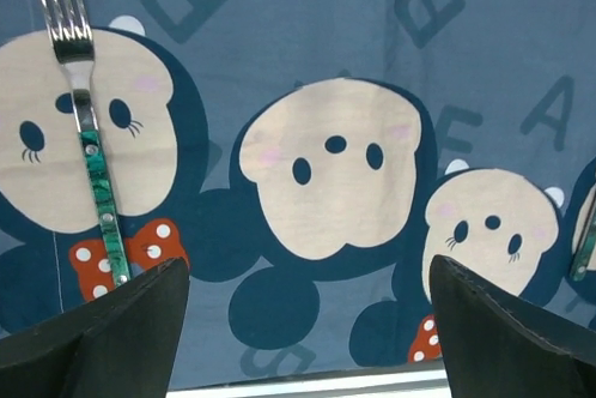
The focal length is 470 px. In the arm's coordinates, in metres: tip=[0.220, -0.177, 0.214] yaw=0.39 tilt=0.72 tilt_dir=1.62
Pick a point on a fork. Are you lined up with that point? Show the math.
Fork: at (67, 25)
Spot straight below the gripper: (233, 183)
Offset right in the image ≈ -0.099 m
Offset up in the image ≈ 0.103 m
Image right, in the arm's axes = (cos(yaw), sin(yaw)) = (cos(0.39), sin(0.39)) = (0.925, 0.380)
Image up, in the arm's axes = (-sin(yaw), cos(yaw)) = (-0.380, 0.925)
Move = offset right × image right + offset up × image up = -0.099 × (0.925, 0.380) + 0.103 × (-0.380, 0.925) = (-0.131, 0.058) m
Target = tip + move = (0.220, -0.177) + (-0.131, 0.058) = (0.089, -0.119) m
Length of the move = √((-0.131)² + 0.058²) = 0.143 m
Lined up (within 0.02 m)? 0.143 ≥ 0.02, so no
